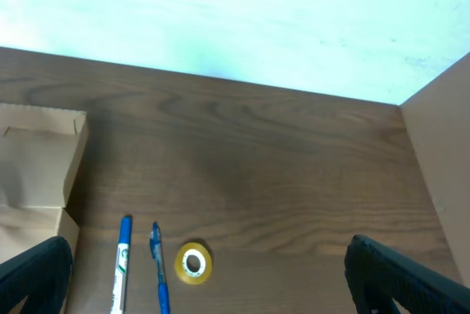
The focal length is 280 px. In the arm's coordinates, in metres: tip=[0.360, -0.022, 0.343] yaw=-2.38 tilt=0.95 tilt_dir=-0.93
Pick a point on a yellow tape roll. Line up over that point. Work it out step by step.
Yellow tape roll: at (192, 276)
Where the gripper would land: (163, 301)
Error right in the picture ≈ 0.039 m
Error up in the picture ≈ 0.033 m
Picture right, in the arm's axes = (cos(yaw), sin(yaw)) = (cos(-2.38), sin(-2.38)) = (-0.724, -0.690)
Picture up, in the arm's axes = (-sin(yaw), cos(yaw)) = (0.690, -0.724)
Move = error right × picture right + error up × picture up = 0.039 × (-0.724, -0.690) + 0.033 × (0.690, -0.724) = (-0.005, -0.051) m
Goal = tip + move = (0.360, -0.022) + (-0.005, -0.051) = (0.355, -0.073) m
Length of the move = √((-0.005)² + (-0.051)²) = 0.051 m
Lined up before the move (within 0.02 m)? 0.051 ≥ 0.02, so no
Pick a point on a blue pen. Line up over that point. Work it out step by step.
Blue pen: at (155, 244)
Where the gripper would land: (163, 301)
Error right in the picture ≈ -0.019 m
Error up in the picture ≈ 0.077 m
Picture right, in the arm's axes = (cos(yaw), sin(yaw)) = (cos(-2.38), sin(-2.38)) = (-0.724, -0.690)
Picture up, in the arm's axes = (-sin(yaw), cos(yaw)) = (0.690, -0.724)
Move = error right × picture right + error up × picture up = -0.019 × (-0.724, -0.690) + 0.077 × (0.690, -0.724) = (0.067, -0.043) m
Goal = tip + move = (0.360, -0.022) + (0.067, -0.043) = (0.427, -0.065) m
Length of the move = √(0.067² + (-0.043)²) = 0.080 m
Lined up before the move (within 0.02 m)? 0.080 ≥ 0.02, so no
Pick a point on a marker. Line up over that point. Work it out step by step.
Marker: at (120, 271)
Where the gripper would land: (163, 301)
Error right in the picture ≈ -0.062 m
Error up in the picture ≈ 0.036 m
Picture right, in the arm's axes = (cos(yaw), sin(yaw)) = (cos(-2.38), sin(-2.38)) = (-0.724, -0.690)
Picture up, in the arm's axes = (-sin(yaw), cos(yaw)) = (0.690, -0.724)
Move = error right × picture right + error up × picture up = -0.062 × (-0.724, -0.690) + 0.036 × (0.690, -0.724) = (0.070, 0.017) m
Goal = tip + move = (0.360, -0.022) + (0.070, 0.017) = (0.430, -0.005) m
Length of the move = √(0.070² + 0.017²) = 0.072 m
Lined up before the move (within 0.02 m)? 0.072 ≥ 0.02, so no
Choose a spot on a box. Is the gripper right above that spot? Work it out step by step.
Box: at (6, 147)
Where the gripper would land: (163, 301)
Error right in the picture ≈ -0.231 m
Error up in the picture ≈ 0.179 m
Picture right, in the arm's axes = (cos(yaw), sin(yaw)) = (cos(-2.38), sin(-2.38)) = (-0.724, -0.690)
Picture up, in the arm's axes = (-sin(yaw), cos(yaw)) = (0.690, -0.724)
Move = error right × picture right + error up × picture up = -0.231 × (-0.724, -0.690) + 0.179 × (0.690, -0.724) = (0.291, 0.030) m
Goal = tip + move = (0.360, -0.022) + (0.291, 0.030) = (0.651, 0.008) m
Length of the move = √(0.291² + 0.030²) = 0.293 m
Lined up (within 0.02 m)? 0.293 ≥ 0.02, so no
